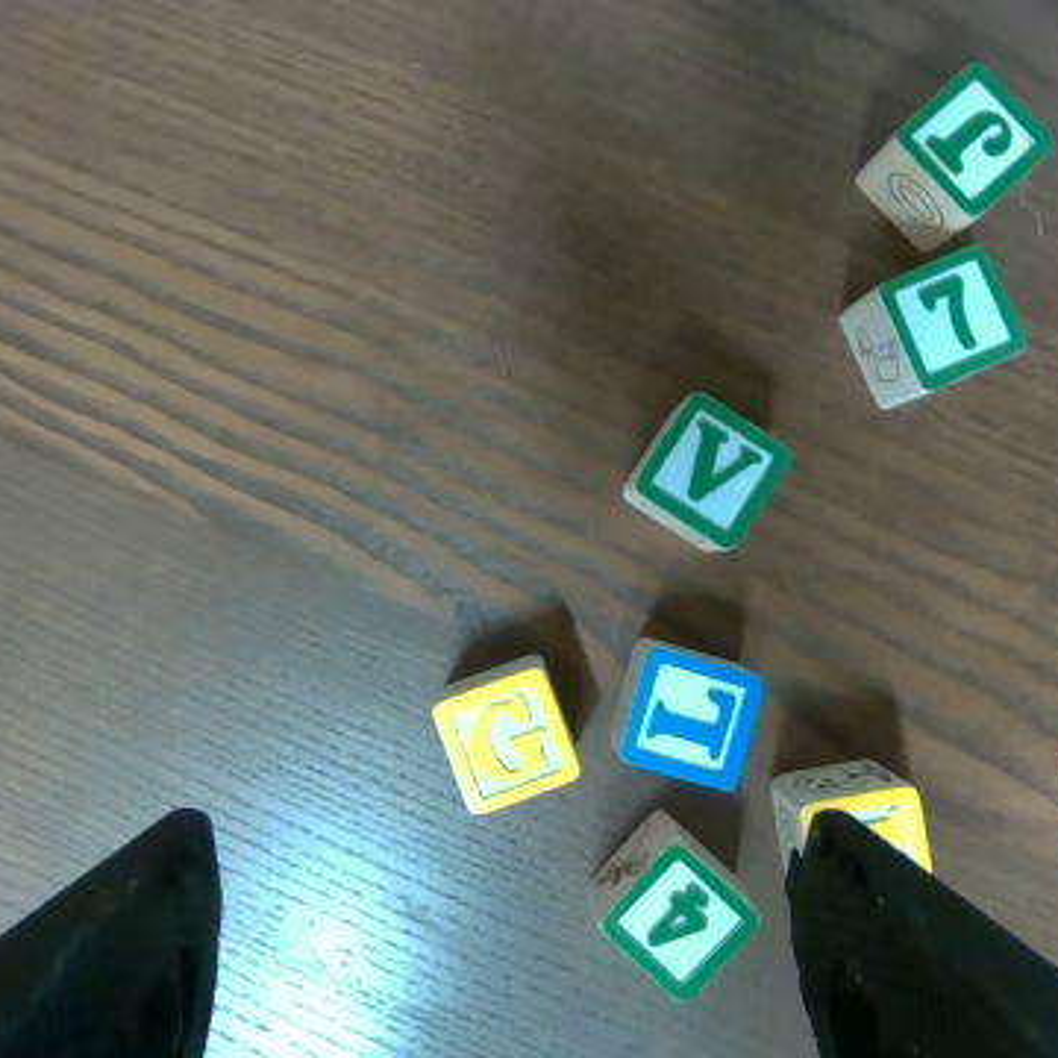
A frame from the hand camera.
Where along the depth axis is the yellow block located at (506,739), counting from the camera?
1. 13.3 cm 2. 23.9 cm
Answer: 2
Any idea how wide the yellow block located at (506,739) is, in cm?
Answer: 2.9 cm
